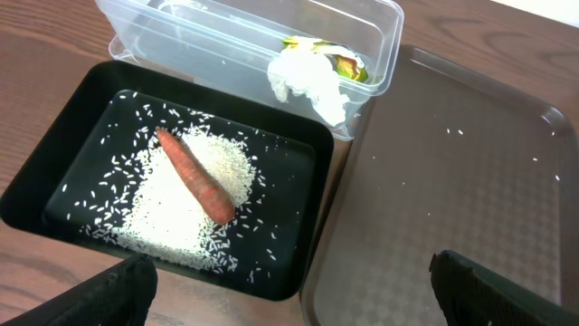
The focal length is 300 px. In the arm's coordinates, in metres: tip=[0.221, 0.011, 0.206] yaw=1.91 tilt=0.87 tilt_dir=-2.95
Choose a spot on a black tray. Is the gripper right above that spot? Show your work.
Black tray: pixel (311, 208)
Where the gripper would land: (252, 281)
Gap right in the image ≈ 0.059 m
Gap up in the image ≈ 0.075 m
Image right, in the arm's axes = (cos(yaw), sin(yaw)) = (cos(1.91), sin(1.91)) = (-0.333, 0.943)
Image up, in the arm's axes = (-sin(yaw), cos(yaw)) = (-0.943, -0.333)
Move = gap right × image right + gap up × image up = 0.059 × (-0.333, 0.943) + 0.075 × (-0.943, -0.333) = (-0.090, 0.031) m
Target = tip + move = (0.221, 0.011) + (-0.090, 0.031) = (0.131, 0.042) m
Length of the move = √((-0.090)² + 0.031²) = 0.095 m
Lined up (within 0.02 m)? 0.095 ≥ 0.02, so no
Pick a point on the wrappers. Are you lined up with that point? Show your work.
Wrappers: pixel (303, 77)
Where the gripper would land: (252, 281)
Gap right in the image ≈ 0.039 m
Gap up in the image ≈ 0.201 m
Image right, in the arm's axes = (cos(yaw), sin(yaw)) = (cos(1.91), sin(1.91)) = (-0.333, 0.943)
Image up, in the arm's axes = (-sin(yaw), cos(yaw)) = (-0.943, -0.333)
Move = gap right × image right + gap up × image up = 0.039 × (-0.333, 0.943) + 0.201 × (-0.943, -0.333) = (-0.203, -0.030) m
Target = tip + move = (0.221, 0.011) + (-0.203, -0.030) = (0.018, -0.019) m
Length of the move = √((-0.203)² + (-0.030)²) = 0.205 m
Lined up (within 0.02 m)? 0.205 ≥ 0.02, so no
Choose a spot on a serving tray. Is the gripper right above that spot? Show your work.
Serving tray: pixel (470, 208)
Where the gripper would land: (252, 281)
Gap right in the image ≈ 0.261 m
Gap up in the image ≈ 0.084 m
Image right, in the arm's axes = (cos(yaw), sin(yaw)) = (cos(1.91), sin(1.91)) = (-0.333, 0.943)
Image up, in the arm's axes = (-sin(yaw), cos(yaw)) = (-0.943, -0.333)
Move = gap right × image right + gap up × image up = 0.261 × (-0.333, 0.943) + 0.084 × (-0.943, -0.333) = (-0.166, 0.218) m
Target = tip + move = (0.221, 0.011) + (-0.166, 0.218) = (0.055, 0.229) m
Length of the move = √((-0.166)² + 0.218²) = 0.274 m
Lined up (within 0.02 m)? 0.274 ≥ 0.02, so no
